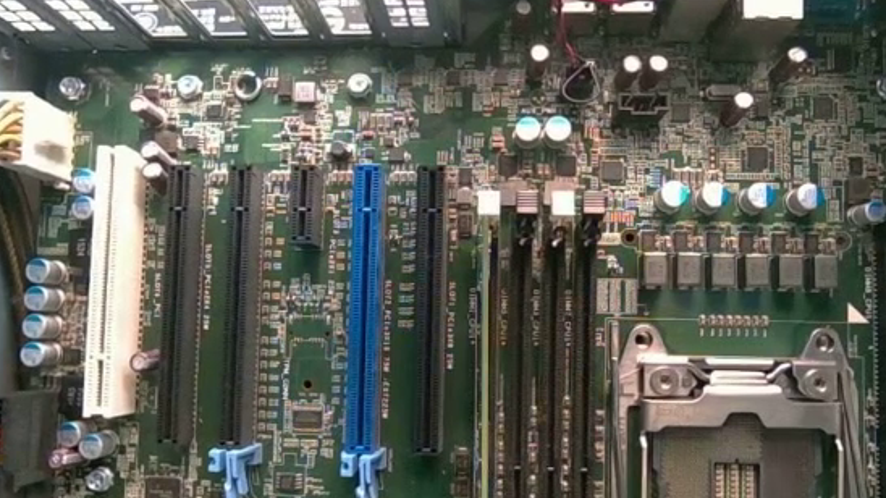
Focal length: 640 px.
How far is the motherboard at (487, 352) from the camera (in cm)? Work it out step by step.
Actual size ≈ 26.4 cm
Edges: (58, 354), (875, 352)
Size in pixels = sqrt((875 - 58)^2 + (354 - 352)^2) = 817 px
Depth = focal length * actual size / size in pixels = 640 * 26.4 / 817 = 20.7 cm
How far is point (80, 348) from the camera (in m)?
0.21
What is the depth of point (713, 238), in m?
0.20
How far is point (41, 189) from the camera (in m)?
0.21
